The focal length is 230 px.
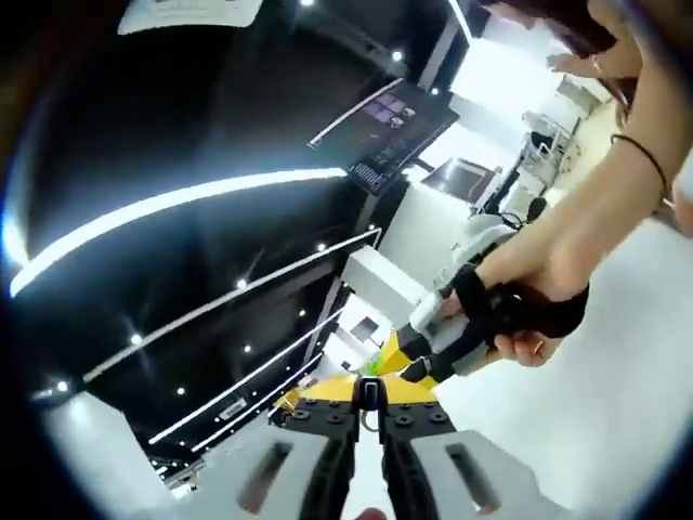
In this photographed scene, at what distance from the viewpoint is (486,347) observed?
0.526ft

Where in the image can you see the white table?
[606, 401]

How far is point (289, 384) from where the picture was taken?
6.302 m

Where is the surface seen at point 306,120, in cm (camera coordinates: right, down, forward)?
(-66.3, -169.0, 220.3)

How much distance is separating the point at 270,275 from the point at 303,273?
1.052 m

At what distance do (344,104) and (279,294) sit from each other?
10.768 feet

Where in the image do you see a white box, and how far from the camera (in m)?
(381, 276), 4.546 m

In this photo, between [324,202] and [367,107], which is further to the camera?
[324,202]

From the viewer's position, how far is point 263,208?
8.577 feet

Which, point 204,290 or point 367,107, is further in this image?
point 204,290

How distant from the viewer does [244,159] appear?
1937 mm

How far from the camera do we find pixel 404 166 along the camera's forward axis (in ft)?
2.631

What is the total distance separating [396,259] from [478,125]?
12.387 ft

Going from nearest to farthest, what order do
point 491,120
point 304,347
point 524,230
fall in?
point 524,230 → point 491,120 → point 304,347

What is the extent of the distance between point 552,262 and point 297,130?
2.759 m

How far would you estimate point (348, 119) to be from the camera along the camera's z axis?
79.5 centimetres

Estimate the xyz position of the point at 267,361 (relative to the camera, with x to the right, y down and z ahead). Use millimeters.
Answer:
(-2443, 2418, 5080)

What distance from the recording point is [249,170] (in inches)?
81.68

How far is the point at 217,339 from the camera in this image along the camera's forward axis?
3149 mm
